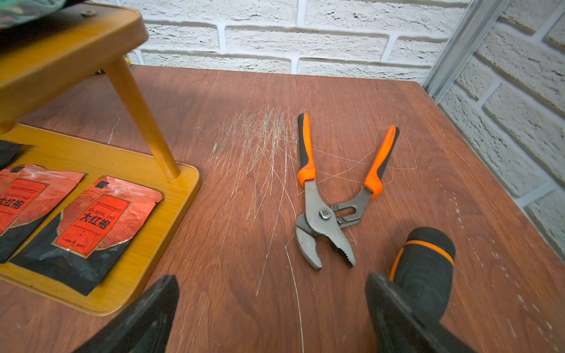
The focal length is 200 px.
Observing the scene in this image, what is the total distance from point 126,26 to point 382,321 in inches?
7.02

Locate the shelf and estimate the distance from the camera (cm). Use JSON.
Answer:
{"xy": [180, 196], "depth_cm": 19.6}

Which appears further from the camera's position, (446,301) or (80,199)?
(80,199)

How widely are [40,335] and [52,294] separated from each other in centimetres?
2.2

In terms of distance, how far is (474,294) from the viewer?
0.534ft

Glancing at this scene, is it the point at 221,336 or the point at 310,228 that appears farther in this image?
the point at 310,228

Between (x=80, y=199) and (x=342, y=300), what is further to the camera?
(x=80, y=199)

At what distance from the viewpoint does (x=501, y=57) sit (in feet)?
0.869

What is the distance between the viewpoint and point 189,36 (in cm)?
35.6

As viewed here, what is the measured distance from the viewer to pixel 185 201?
193 millimetres

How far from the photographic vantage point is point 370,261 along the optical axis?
172 mm

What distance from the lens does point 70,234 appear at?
163 millimetres

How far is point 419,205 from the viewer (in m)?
0.211

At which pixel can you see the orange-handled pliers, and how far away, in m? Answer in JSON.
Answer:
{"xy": [324, 214], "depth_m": 0.184}

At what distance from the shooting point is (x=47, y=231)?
163 mm

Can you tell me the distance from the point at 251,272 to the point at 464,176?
0.910 feet

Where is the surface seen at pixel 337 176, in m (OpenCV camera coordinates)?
(0.073, 0.004, 0.225)

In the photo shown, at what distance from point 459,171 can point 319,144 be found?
0.580ft

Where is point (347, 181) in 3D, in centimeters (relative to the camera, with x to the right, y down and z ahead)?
(8.4, 0.9, 22.1)
